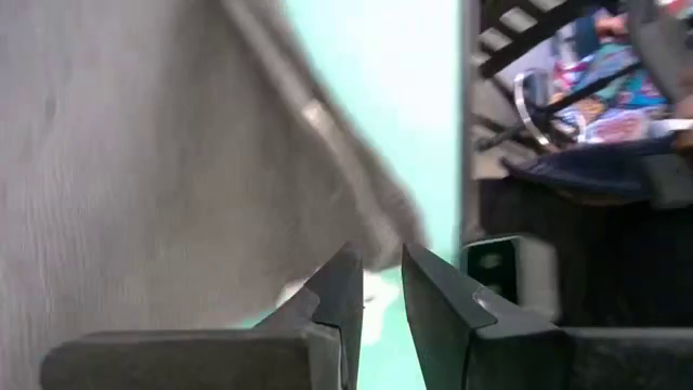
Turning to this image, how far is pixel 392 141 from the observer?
0.229m

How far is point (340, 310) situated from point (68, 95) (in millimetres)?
164

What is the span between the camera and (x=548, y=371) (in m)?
0.039

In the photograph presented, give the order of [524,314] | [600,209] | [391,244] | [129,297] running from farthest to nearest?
[600,209] > [391,244] > [129,297] > [524,314]

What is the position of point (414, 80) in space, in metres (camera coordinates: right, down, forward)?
(0.047, -0.086, 0.254)

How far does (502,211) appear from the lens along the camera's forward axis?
67.9 cm

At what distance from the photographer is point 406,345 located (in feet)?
0.631

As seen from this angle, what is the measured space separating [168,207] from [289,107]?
0.083m

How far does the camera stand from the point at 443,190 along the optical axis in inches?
9.39

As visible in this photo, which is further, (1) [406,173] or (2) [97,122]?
(1) [406,173]

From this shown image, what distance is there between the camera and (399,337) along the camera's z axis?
191 millimetres

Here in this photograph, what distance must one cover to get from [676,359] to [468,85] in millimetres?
276

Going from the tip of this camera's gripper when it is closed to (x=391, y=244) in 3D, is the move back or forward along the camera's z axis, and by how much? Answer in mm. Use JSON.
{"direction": "forward", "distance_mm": 91}

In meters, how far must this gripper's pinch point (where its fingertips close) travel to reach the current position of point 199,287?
0.095

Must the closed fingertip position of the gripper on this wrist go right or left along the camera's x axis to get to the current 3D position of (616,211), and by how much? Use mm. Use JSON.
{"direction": "right", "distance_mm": 415}

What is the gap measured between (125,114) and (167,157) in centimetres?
2.7

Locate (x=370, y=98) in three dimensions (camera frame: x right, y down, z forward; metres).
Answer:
(0.014, -0.066, 0.231)

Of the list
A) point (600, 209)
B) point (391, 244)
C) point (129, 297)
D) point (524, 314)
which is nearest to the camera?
point (524, 314)

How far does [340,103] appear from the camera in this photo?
21.7 centimetres

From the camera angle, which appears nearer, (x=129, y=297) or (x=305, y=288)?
(x=305, y=288)

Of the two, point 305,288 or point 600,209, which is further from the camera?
point 600,209

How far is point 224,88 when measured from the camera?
0.186 m

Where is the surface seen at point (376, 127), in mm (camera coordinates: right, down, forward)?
(17, -46, 226)

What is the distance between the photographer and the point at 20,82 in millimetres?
145

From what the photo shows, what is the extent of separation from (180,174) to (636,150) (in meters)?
0.677

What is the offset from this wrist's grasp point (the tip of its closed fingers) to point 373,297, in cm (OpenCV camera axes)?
(0.3, 3.4, 8.0)

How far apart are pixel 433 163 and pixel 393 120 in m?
0.040
